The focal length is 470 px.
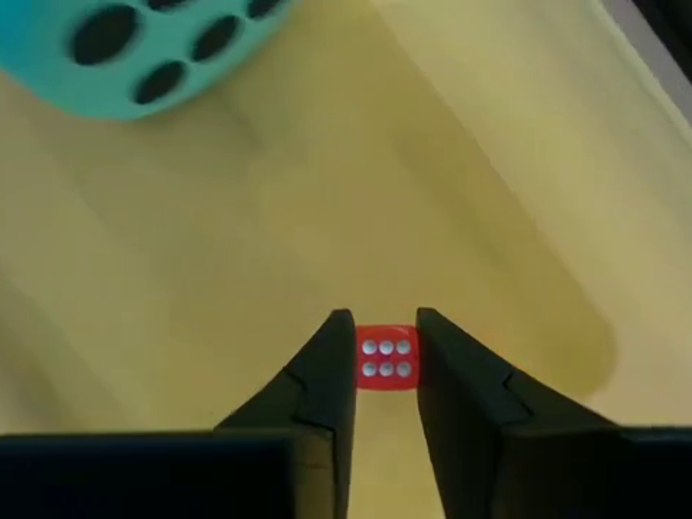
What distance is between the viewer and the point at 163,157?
0.16 meters

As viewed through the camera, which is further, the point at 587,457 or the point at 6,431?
the point at 6,431

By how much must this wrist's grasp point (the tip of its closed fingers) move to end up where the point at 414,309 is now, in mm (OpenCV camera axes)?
(12, -2, 50)

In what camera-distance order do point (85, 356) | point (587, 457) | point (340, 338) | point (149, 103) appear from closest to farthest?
point (587, 457) < point (340, 338) < point (149, 103) < point (85, 356)

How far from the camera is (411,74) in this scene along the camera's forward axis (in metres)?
0.16

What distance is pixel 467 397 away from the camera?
7.0 cm

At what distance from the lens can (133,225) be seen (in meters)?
0.16

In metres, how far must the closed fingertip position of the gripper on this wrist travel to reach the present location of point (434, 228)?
0.06

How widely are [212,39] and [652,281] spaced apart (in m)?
0.16

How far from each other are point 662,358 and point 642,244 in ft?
0.13

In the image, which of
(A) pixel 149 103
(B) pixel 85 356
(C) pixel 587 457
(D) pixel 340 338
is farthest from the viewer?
(B) pixel 85 356

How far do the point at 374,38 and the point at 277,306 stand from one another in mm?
95

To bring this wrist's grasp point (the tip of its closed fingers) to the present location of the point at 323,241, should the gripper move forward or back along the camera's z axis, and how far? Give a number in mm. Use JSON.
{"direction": "forward", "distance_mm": 49}

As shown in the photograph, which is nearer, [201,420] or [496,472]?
[496,472]

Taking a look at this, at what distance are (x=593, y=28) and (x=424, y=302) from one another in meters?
0.11

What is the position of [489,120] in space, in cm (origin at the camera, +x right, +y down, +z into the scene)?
(4.8, -4.7, 15.7)

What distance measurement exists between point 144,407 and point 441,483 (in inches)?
4.37

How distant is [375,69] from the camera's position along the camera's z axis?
0.513ft

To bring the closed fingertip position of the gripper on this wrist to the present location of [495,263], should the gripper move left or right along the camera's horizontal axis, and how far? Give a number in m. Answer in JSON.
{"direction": "right", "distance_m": 0.039}

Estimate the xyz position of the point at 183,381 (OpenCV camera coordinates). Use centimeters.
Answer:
(-5.4, 4.1, 15.7)

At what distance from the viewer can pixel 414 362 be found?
100 millimetres

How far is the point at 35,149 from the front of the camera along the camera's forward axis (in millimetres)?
155

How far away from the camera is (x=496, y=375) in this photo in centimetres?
7.3

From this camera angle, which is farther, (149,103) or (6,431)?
(6,431)

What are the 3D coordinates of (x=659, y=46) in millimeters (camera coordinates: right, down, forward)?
(107, -73, 158)

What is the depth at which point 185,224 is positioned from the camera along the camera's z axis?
0.513 ft

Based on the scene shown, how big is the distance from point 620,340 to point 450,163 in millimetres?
84
